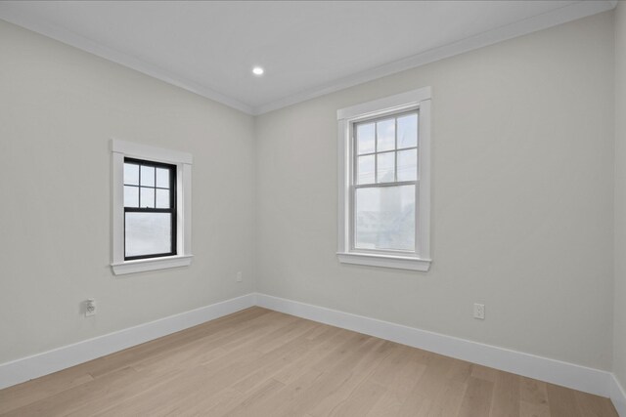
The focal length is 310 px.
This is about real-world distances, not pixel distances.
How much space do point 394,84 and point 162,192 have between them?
9.02 feet

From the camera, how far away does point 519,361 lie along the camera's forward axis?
95.7 inches

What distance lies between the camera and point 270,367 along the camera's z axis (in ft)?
8.41

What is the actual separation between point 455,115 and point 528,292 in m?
1.61

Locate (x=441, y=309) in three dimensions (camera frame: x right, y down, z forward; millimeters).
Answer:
(1188, 931, 2818)

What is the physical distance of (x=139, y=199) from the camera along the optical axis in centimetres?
318

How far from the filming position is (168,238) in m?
3.46

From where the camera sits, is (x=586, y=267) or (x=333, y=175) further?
(x=333, y=175)

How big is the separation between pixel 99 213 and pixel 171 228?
0.79 meters

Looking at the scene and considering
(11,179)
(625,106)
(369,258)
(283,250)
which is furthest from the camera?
(283,250)

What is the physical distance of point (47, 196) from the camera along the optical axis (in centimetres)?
247

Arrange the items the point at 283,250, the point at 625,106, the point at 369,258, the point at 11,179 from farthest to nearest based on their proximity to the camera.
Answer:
the point at 283,250, the point at 369,258, the point at 11,179, the point at 625,106

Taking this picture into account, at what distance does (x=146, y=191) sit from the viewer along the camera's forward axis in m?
3.23

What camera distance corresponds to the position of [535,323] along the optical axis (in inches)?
94.3

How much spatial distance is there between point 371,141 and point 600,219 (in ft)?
6.66

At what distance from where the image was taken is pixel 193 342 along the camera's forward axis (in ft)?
10.1

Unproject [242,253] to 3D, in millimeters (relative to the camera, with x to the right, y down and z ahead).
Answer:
(-968, 614, 4164)

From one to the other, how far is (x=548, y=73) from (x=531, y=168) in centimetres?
74

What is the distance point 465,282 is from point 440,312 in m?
0.36

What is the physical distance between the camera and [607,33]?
2.18 m

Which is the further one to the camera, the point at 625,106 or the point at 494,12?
the point at 494,12

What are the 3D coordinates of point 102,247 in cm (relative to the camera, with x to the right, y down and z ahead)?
(-193, 36, 280)

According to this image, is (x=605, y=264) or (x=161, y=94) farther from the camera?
(x=161, y=94)
